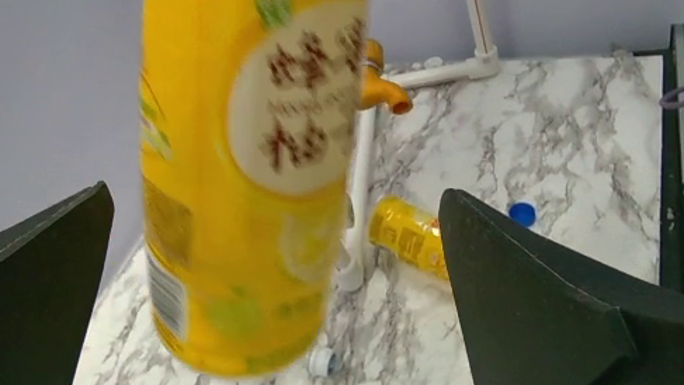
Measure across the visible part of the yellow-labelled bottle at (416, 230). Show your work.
Physical size ≈ 6.1 cm
Opposite edges: (402, 260), (425, 214)
Size in the image = √((425 − 402)² + (260 − 214)²) = 51 px
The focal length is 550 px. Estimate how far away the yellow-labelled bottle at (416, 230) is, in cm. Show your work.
Distance = focal length × physical size / size in the image = 550 × 6.1 / 51 = 65.8 cm
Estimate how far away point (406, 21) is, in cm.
95.2
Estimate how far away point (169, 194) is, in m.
0.149
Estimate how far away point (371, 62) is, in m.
0.484
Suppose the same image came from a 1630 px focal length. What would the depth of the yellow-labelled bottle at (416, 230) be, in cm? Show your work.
Distance = focal length × physical size / size in the image = 1630 × 6.1 / 51 = 195.0 cm
